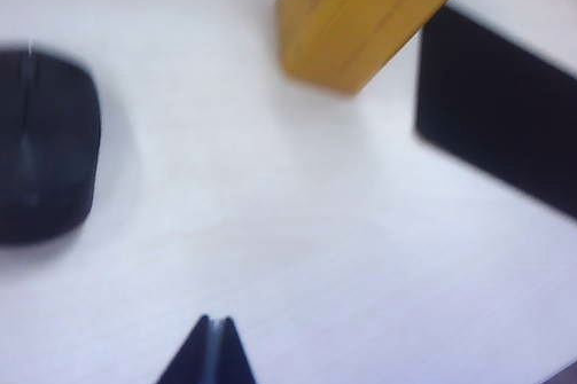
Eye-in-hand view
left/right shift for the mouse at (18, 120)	Left by 8.8 cm
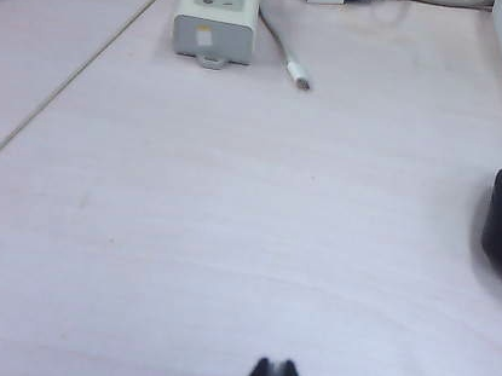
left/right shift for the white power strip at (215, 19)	Left by 7.3 cm
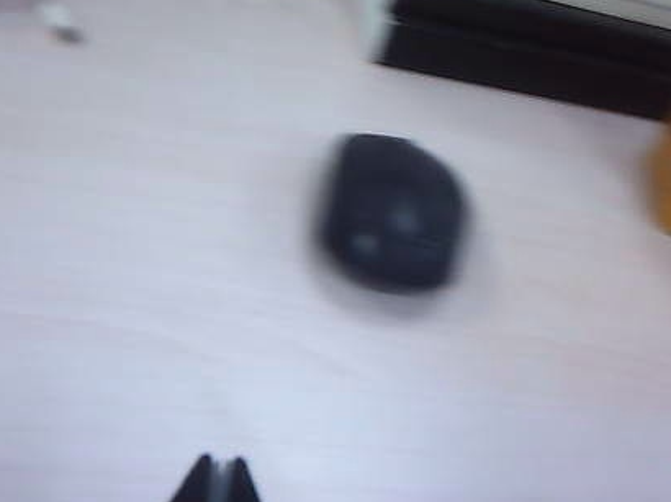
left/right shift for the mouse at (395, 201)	Right by 4.7 cm
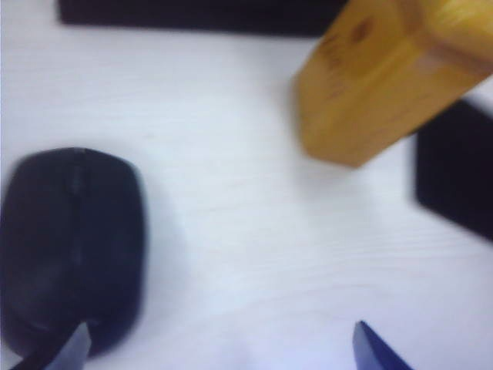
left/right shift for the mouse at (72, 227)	Left by 6.7 cm
